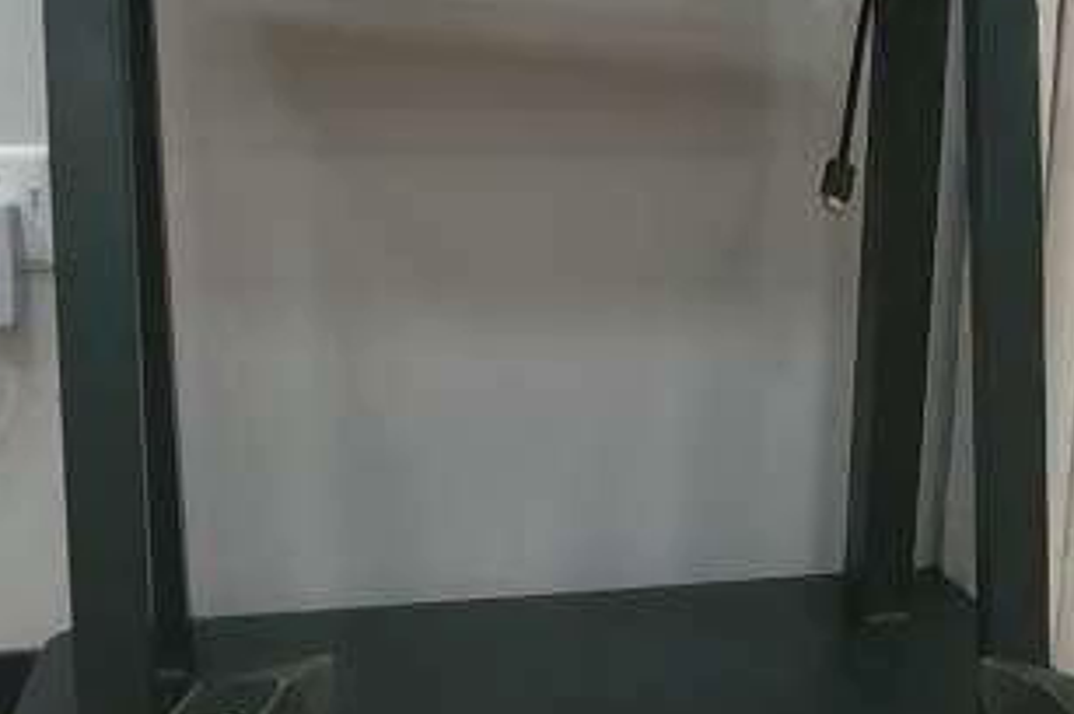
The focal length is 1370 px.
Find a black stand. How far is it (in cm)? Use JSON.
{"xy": [138, 659], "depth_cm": 72.3}
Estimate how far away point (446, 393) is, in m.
1.054
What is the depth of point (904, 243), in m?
0.957
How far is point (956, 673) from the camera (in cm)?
94.7
